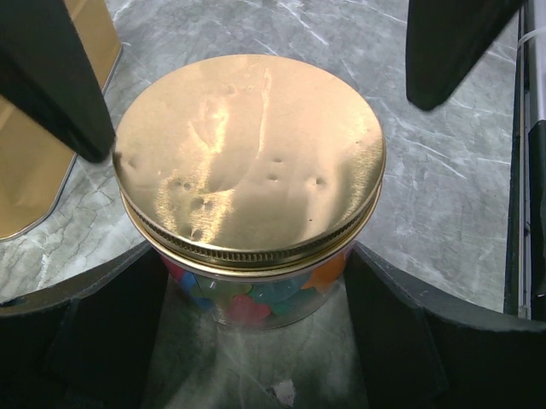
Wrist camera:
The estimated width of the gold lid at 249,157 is 76 mm.
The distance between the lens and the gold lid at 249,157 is 94 mm.
